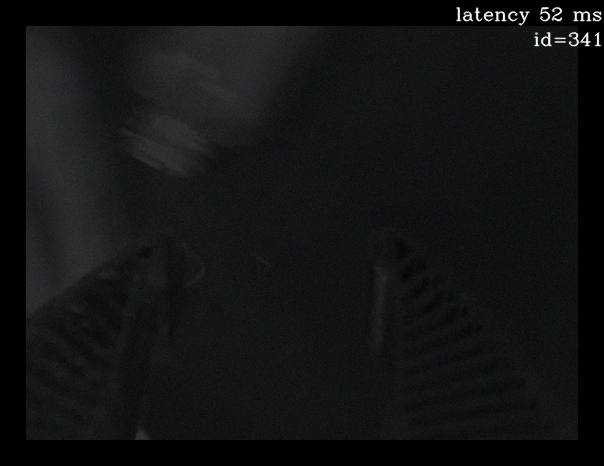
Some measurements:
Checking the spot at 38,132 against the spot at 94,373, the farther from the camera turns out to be the spot at 38,132.
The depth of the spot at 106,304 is 111 millimeters.
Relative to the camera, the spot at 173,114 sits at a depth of 230 millimeters.
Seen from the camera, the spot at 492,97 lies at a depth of 263 millimeters.
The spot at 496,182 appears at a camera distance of 269 millimeters.
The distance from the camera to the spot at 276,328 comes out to 255 millimeters.
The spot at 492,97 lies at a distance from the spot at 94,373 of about 197 millimeters.
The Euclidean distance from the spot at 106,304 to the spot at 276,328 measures 147 millimeters.
